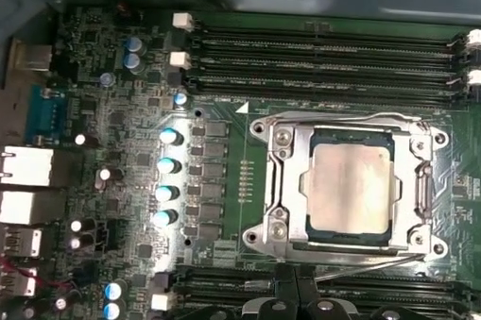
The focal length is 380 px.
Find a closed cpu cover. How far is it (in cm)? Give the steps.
Position in the image: (282, 191)
Opposite edges: (266, 186), (430, 190)
Apparent size = sqrt((430 - 266)**2 + (190 - 186)**2) = 164 px
Physical size ~ 8.2 cm
Distance = focal length * physical size / apparent size = 380 * 8.2 / 164 = 19.0 cm
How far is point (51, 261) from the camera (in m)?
0.183
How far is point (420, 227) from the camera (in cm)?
18.3
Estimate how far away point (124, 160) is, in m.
0.193
